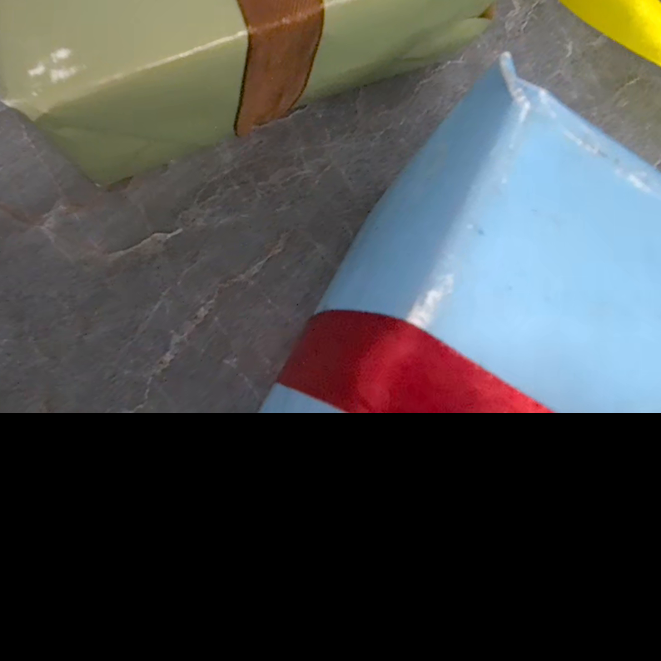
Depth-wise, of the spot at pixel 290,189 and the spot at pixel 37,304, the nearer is the spot at pixel 37,304.
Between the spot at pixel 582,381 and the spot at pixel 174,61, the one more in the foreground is the spot at pixel 582,381.
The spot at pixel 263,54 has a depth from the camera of 13.0 centimetres.
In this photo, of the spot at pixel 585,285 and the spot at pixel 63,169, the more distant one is the spot at pixel 63,169.
